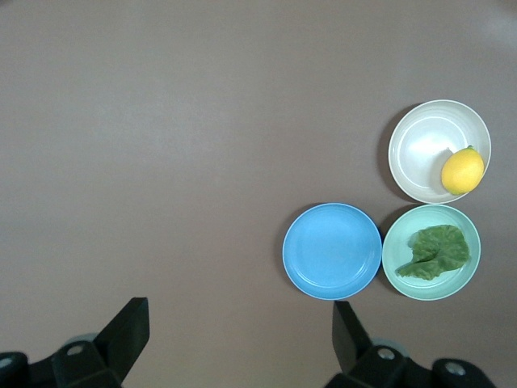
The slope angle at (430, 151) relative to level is 0°.
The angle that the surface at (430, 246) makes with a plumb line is 87°.
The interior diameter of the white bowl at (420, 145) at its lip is 18 centimetres.
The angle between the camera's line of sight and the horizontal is 84°.
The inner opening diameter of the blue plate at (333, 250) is 18 centimetres.
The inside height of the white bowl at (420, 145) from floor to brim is 2 centimetres.
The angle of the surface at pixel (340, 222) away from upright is 85°.
